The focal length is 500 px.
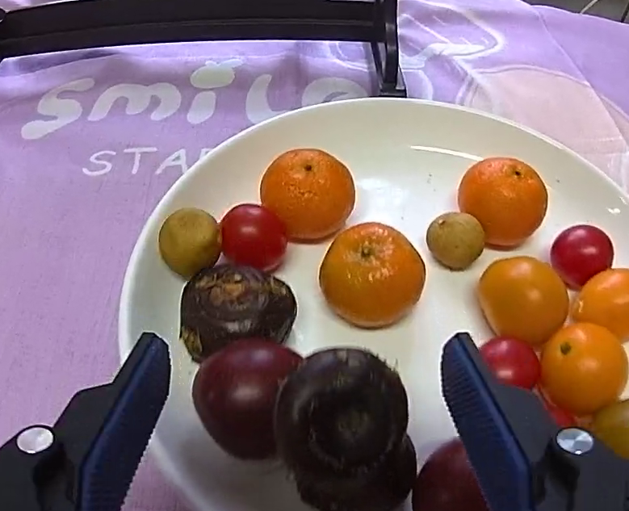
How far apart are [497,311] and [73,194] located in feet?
0.735

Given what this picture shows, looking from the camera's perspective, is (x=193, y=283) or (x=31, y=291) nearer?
(x=193, y=283)

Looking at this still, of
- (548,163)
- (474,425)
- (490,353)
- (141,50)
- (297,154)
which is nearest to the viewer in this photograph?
(474,425)

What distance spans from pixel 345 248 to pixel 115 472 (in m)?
0.135

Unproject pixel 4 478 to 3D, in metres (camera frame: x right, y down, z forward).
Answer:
(-0.049, 0.037, 0.063)

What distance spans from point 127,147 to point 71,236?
0.070 metres

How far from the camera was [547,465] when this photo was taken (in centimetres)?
7.5

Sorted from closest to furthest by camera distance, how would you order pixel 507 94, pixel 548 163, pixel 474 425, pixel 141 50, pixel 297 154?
pixel 474 425 → pixel 297 154 → pixel 548 163 → pixel 507 94 → pixel 141 50

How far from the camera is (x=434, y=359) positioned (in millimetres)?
202

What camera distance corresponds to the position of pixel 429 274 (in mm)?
228

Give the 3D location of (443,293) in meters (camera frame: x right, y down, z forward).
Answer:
(0.059, 0.018, 0.222)

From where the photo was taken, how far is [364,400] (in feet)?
0.452

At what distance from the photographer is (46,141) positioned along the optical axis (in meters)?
0.281

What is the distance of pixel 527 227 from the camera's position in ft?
0.729

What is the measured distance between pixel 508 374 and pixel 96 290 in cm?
18.2

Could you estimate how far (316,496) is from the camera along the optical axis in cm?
14.5

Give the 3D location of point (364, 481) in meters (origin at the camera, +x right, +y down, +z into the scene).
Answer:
(0.015, 0.066, 0.135)

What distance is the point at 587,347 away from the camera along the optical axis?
0.163m

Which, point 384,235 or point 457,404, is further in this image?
point 384,235

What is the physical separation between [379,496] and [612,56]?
420mm

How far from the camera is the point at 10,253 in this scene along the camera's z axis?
0.226 m

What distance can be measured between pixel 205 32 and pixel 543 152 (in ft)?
0.788

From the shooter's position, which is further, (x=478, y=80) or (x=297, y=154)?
(x=478, y=80)
